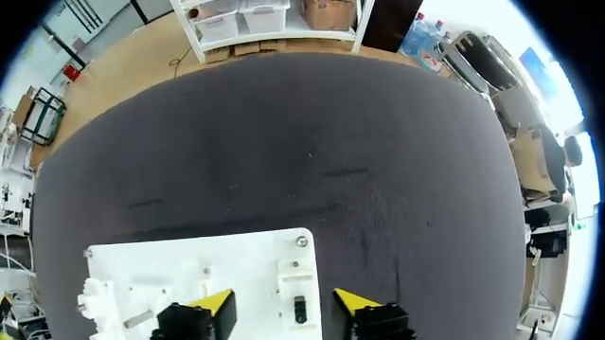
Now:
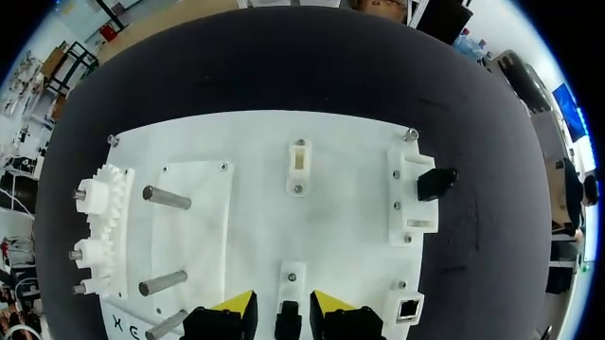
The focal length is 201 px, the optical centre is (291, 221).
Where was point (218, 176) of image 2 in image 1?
[162, 298]
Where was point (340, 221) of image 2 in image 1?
[247, 322]
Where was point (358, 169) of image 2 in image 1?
[254, 283]
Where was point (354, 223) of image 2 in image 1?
[257, 323]
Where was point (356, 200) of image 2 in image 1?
[256, 307]
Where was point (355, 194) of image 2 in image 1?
[254, 303]
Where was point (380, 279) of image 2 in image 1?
out of view
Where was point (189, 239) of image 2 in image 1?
hidden
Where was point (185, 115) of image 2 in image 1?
[130, 236]
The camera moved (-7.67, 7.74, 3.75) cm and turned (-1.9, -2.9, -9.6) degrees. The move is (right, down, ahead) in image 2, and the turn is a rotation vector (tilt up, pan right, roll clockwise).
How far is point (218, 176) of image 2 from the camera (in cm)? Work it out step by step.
Match in image 1: (162, 298)
Lens distortion: too large to triangulate
Estimated depth: about 12.5 cm
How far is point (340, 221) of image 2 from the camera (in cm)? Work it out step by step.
Match in image 1: (247, 322)
Lens distortion: too large to triangulate
Estimated depth: about 12.6 cm
